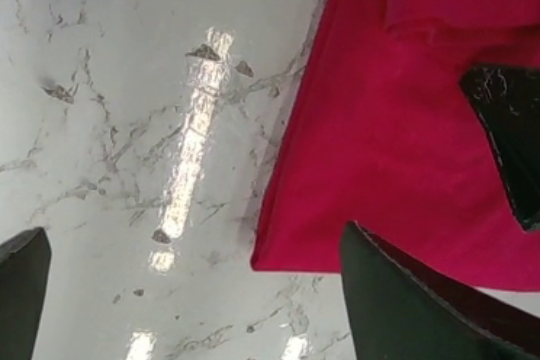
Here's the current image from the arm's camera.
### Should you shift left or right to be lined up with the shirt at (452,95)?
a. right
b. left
a. right

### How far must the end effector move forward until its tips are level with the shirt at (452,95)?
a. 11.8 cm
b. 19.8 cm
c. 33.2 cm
a. 11.8 cm

